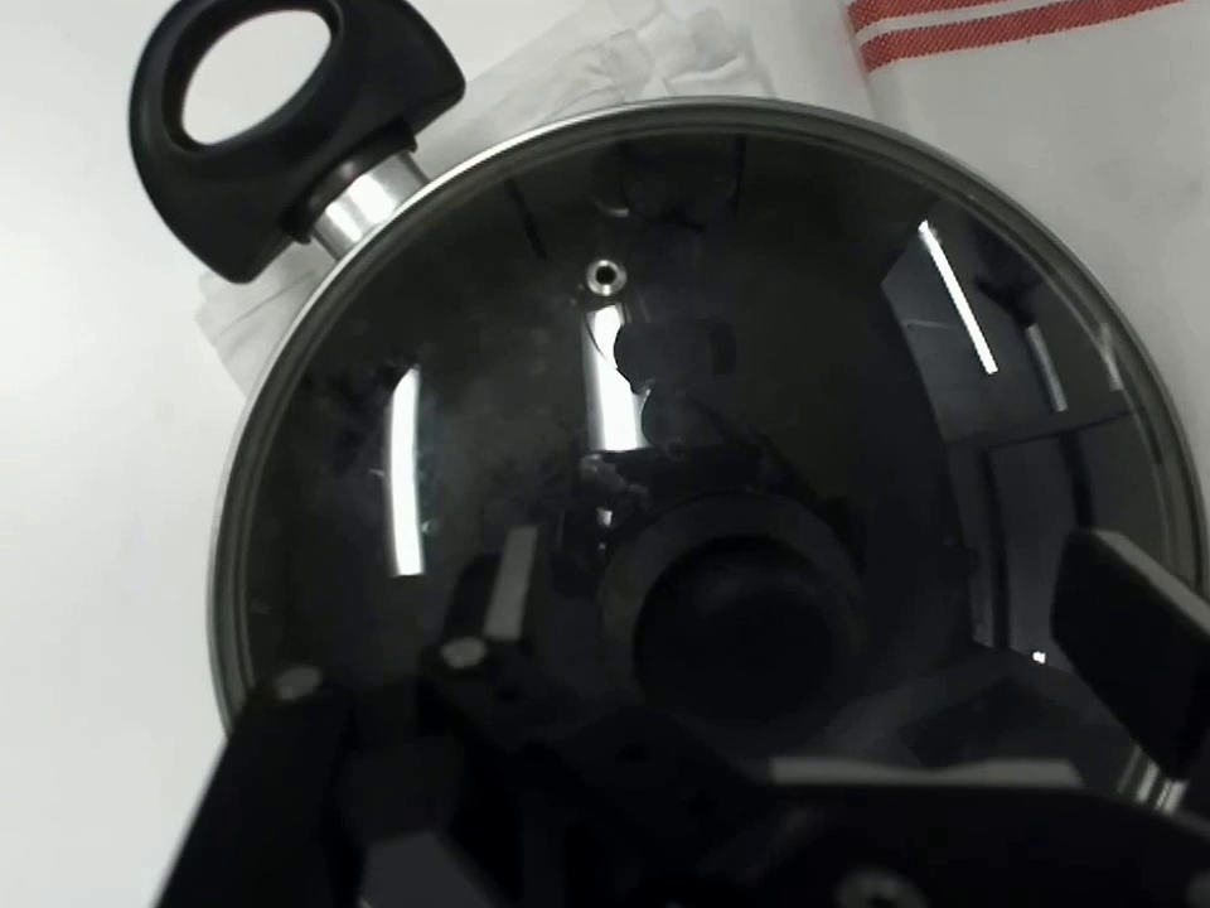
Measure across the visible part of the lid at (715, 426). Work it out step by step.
Actual size ≈ 22.8 cm
Endpoints: (266, 382), (1188, 473)
Size in pixels = √((1188 − 266)² + (473 − 382)²) = 926 px
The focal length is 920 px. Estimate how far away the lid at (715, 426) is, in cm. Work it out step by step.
Depth = focal length × actual size ÷ size in pixels = 920 × 22.8 ÷ 926 = 22.7 cm
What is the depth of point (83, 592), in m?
0.345
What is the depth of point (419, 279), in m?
0.230
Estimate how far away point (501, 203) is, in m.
0.227
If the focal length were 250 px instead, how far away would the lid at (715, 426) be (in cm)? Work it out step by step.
Depth = focal length × actual size ÷ size in pixels = 250 × 22.8 ÷ 926 = 6.2 cm
